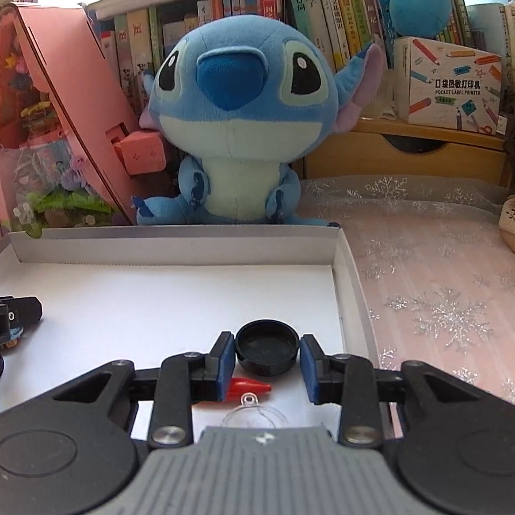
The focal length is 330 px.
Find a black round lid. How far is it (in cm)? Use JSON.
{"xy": [266, 343], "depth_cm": 15.9}
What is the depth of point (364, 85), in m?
0.256
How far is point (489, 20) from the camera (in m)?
0.236
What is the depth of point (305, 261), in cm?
23.6
